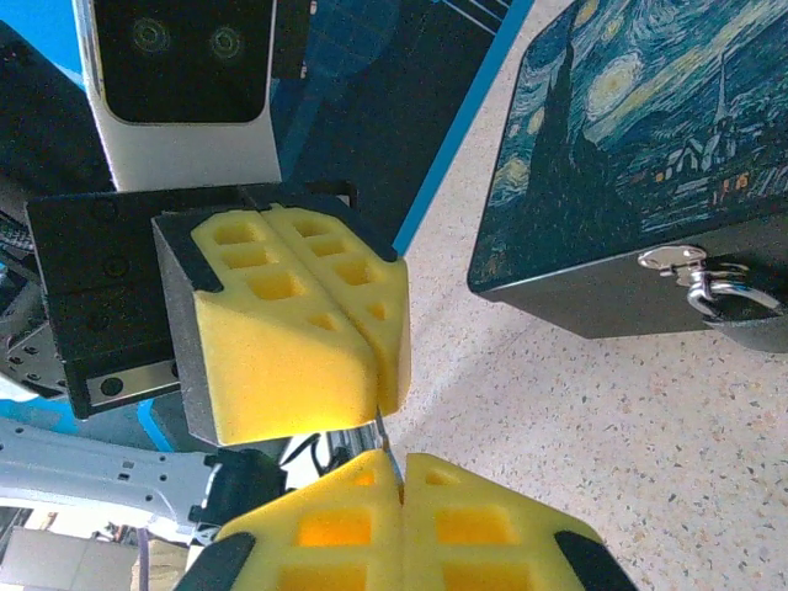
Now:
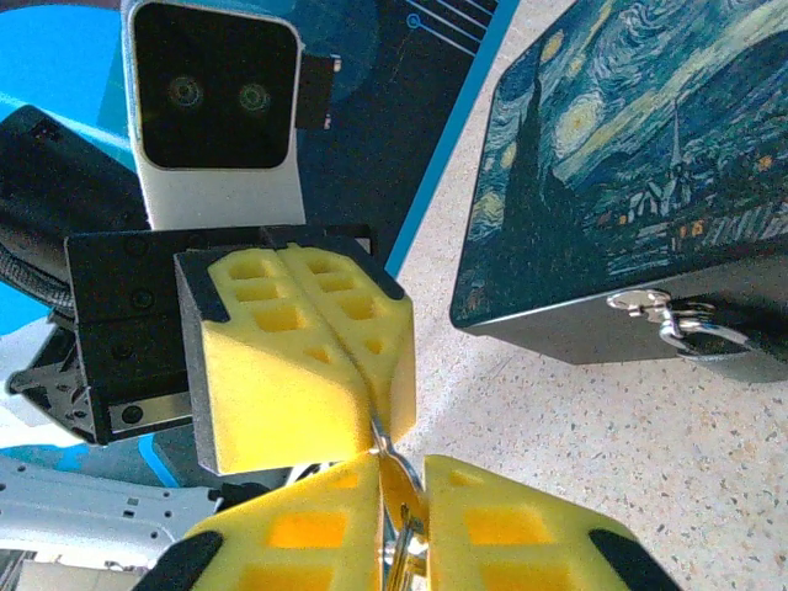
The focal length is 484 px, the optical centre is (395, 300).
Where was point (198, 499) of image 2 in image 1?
[194, 464]
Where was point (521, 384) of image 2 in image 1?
[531, 358]
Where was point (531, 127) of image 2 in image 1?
[561, 92]
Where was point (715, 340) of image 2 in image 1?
[745, 305]
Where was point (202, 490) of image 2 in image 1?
[198, 456]
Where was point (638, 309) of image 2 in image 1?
[670, 269]
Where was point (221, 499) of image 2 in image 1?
[219, 465]
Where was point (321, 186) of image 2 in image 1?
[333, 160]
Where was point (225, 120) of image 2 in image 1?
moved
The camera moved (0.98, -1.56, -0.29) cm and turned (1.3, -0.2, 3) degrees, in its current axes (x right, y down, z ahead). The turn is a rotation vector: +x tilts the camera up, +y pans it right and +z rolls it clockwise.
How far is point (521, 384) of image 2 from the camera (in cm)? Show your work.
Match in image 1: (531, 358)
Lens distortion: small
With the camera's turn undone = (531, 358) rotated by (-1.3, 0.2, -3) degrees = (536, 362)
Disparity in y = 362 - 384 = -22 px
Pixels from centre = 362 - 300 = 62 px
Depth = (focal length · move down - pixels from centre · move ahead) / disparity = (484 · (-1.56) - 62 · (-0.29)) / (-22) = (-755.04 - (-17.98)) / (-22) = -737.06 / (-22) = 33.5 cm
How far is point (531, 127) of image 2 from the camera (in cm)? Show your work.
Match in image 1: (561, 92)
Lens distortion: small
With the camera's turn undone = (561, 92) rotated by (-1.3, 0.2, -3) degrees = (551, 96)
Disparity in y = 96 - 127 = -31 px
Pixels from centre = 96 - 300 = -204 px
Depth = (focal length · move down - pixels from centre · move ahead) / disparity = (484 · (-1.56) - (-204) · (-0.29)) / (-31) = (-755.04 - 59.16) / (-31) = -814.2 / (-31) = 26.3 cm
